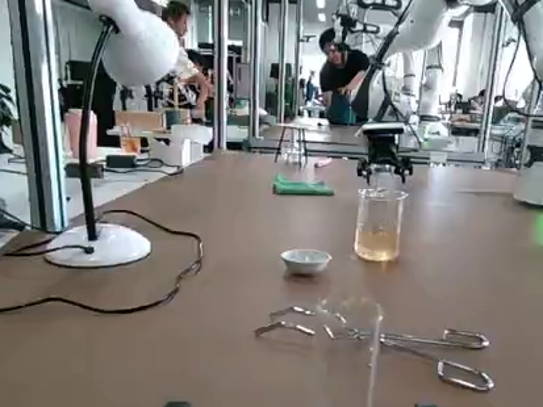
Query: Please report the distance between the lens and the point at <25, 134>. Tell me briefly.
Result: The camera is separated from the point at <25, 134> by 0.806m.
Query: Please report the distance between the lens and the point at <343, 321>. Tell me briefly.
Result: The camera is separated from the point at <343, 321> by 0.149m.
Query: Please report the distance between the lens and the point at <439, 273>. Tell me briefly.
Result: The camera is separated from the point at <439, 273> by 0.704m.
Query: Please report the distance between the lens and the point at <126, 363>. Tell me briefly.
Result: The camera is separated from the point at <126, 363> by 0.451m.
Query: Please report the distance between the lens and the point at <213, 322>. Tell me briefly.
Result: The camera is separated from the point at <213, 322> by 0.537m.
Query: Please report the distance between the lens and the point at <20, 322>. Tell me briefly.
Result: The camera is separated from the point at <20, 322> by 0.529m.
